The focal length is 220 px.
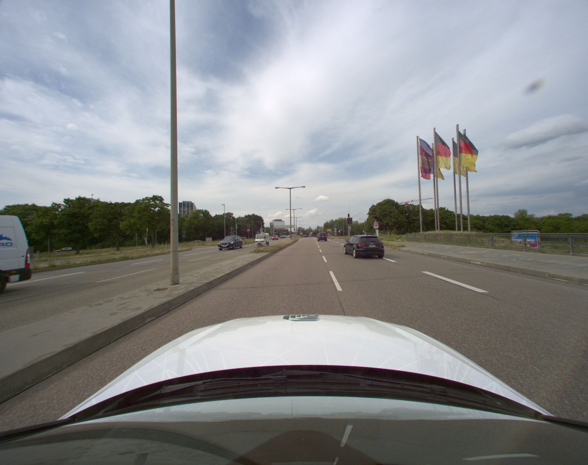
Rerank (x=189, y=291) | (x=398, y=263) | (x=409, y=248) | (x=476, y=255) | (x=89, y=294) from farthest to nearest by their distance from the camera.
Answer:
(x=409, y=248) → (x=476, y=255) → (x=398, y=263) → (x=89, y=294) → (x=189, y=291)

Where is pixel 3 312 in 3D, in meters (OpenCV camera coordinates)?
(-6.37, 1.73, 4.77)

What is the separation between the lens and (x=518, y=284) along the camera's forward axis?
20.8 ft

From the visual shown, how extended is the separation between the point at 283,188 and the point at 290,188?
1.47 metres

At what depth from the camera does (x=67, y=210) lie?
47.0 m

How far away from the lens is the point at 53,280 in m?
9.26

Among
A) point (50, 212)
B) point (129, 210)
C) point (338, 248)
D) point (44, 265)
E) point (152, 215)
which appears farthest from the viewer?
point (50, 212)

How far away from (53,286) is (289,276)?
8.34m

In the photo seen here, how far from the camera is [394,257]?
1360 cm

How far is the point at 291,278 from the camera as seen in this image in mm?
7538

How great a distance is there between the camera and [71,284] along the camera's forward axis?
7.92 m

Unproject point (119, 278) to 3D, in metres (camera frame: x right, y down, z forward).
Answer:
(-6.85, 1.81, 8.45)

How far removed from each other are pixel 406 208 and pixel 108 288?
84.0 m

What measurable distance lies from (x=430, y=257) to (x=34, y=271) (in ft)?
59.6

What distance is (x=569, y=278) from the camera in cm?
661

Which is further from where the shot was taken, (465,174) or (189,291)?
(465,174)

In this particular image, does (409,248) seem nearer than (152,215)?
Yes

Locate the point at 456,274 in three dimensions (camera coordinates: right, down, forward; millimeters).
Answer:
(5732, 1532, 7940)

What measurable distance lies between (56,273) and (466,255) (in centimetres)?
1870

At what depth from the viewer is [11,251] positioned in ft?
22.8

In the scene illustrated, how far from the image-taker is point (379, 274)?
26.3 feet

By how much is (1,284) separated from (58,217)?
5634cm

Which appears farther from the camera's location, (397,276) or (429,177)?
(429,177)
